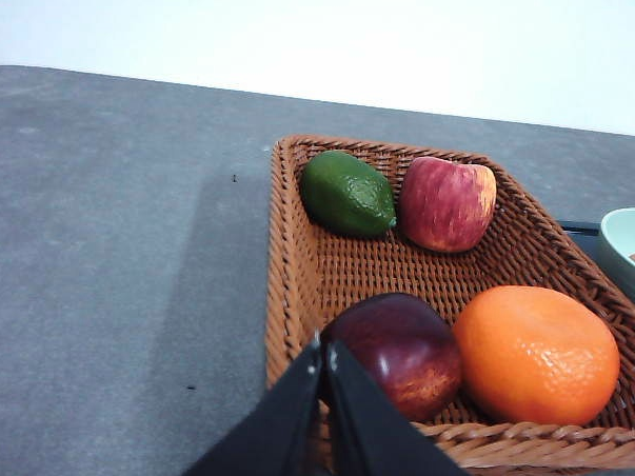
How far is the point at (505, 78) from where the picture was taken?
Looks like 28.5 in.
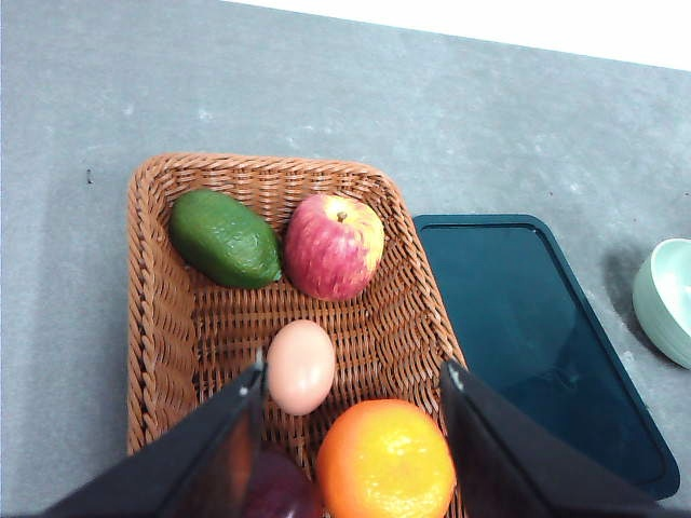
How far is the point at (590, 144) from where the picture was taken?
Looks like 25.6 in.
